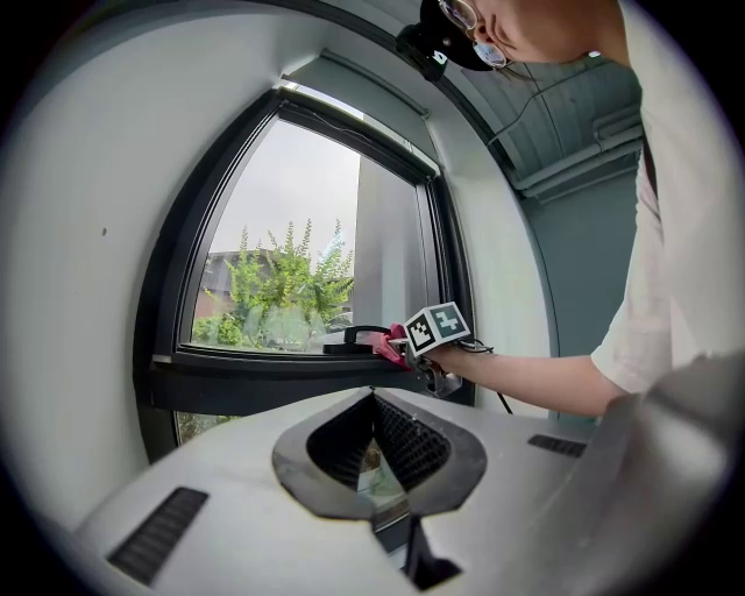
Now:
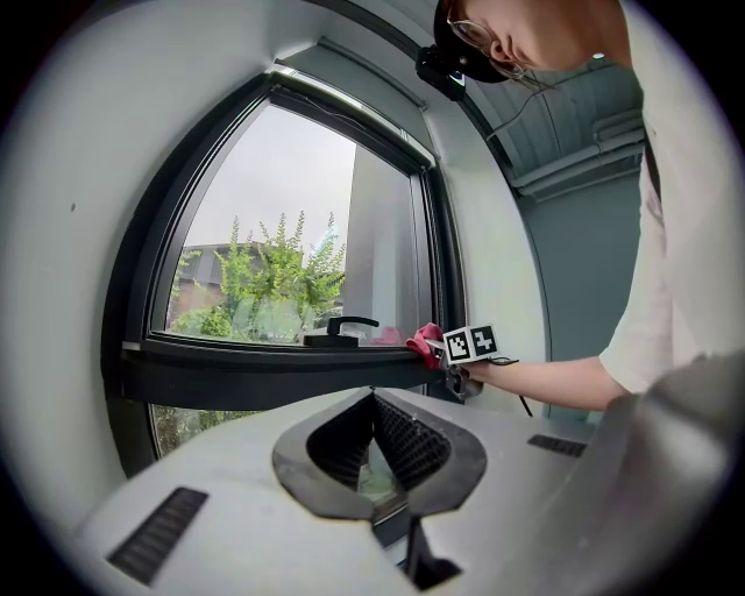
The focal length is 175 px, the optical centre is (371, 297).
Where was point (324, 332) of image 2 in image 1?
[340, 340]
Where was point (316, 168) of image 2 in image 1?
[323, 178]
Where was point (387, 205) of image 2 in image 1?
[393, 213]
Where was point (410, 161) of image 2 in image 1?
[415, 171]
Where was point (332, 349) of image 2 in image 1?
[346, 357]
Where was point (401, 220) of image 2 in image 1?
[407, 228]
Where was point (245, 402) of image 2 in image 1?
[258, 408]
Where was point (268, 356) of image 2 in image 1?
[281, 363]
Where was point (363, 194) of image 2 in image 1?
[370, 203]
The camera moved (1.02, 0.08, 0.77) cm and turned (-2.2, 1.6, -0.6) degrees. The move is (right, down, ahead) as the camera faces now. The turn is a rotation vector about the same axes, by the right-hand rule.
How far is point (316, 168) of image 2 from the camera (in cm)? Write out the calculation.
Match in image 1: (323, 178)
Lens distortion: too large to triangulate
Estimated depth ~ 43.5 cm
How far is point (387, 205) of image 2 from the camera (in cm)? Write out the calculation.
Match in image 1: (393, 213)
Lens distortion: small
Without the rotation = (393, 213) rotated by (2.2, -1.6, 0.6) degrees = (389, 205)
Shift in x = 389 - 387 = 2 px, too small to triangulate
Estimated depth ~ 59.2 cm
